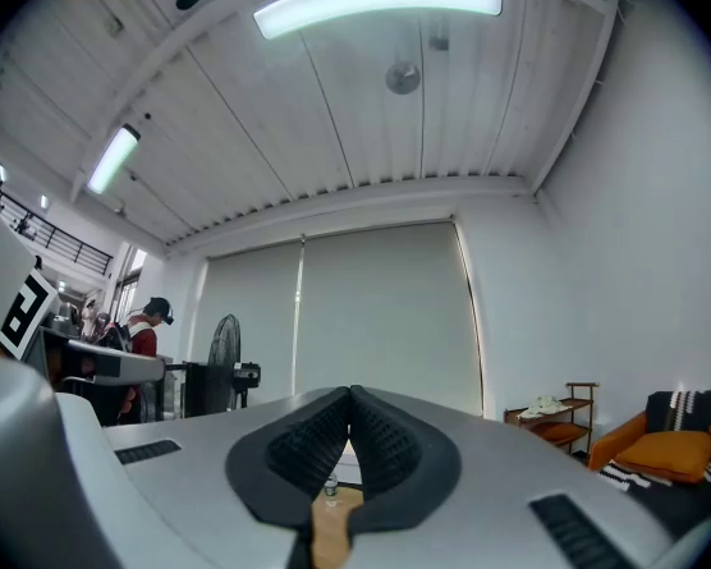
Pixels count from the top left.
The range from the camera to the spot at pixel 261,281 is 251.3 centimeters.
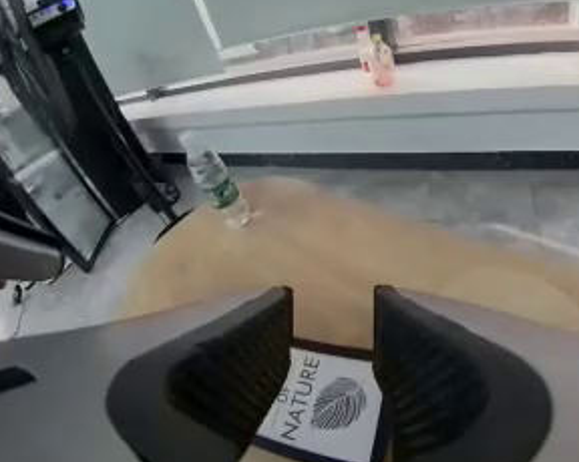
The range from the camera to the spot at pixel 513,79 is 85.3 centimeters.
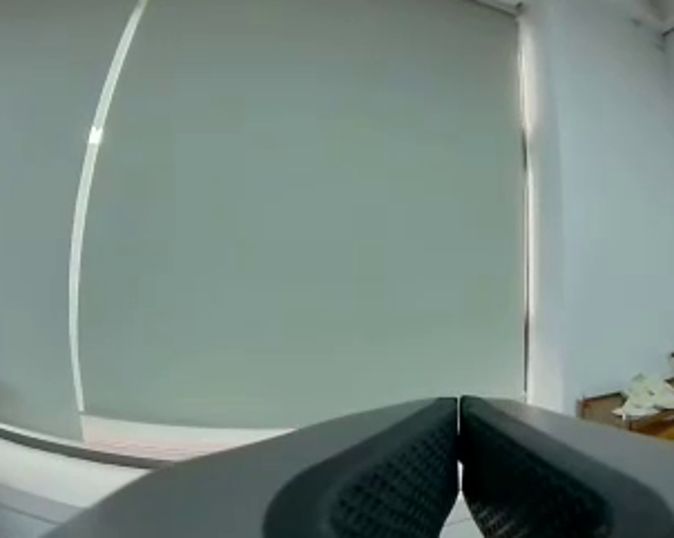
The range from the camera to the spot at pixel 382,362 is 138.0 centimeters.
